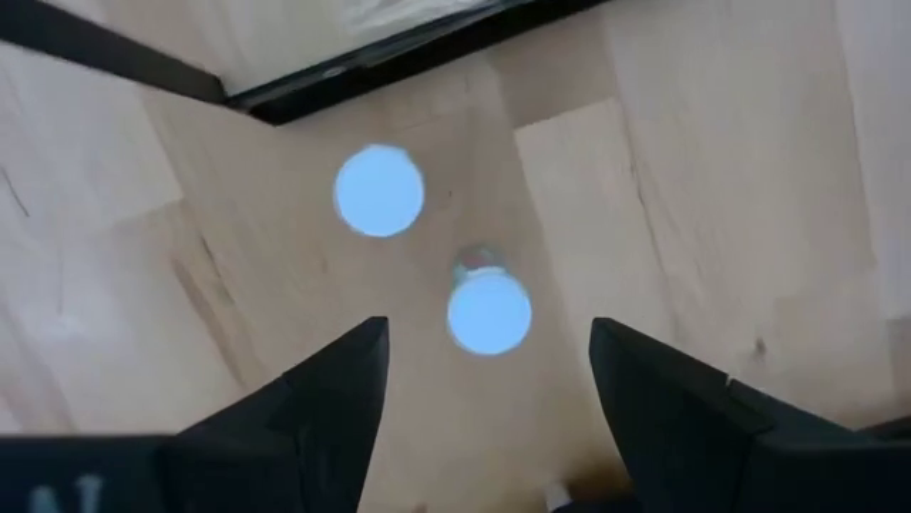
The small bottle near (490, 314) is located three centimetres from the end effector's fingertips.
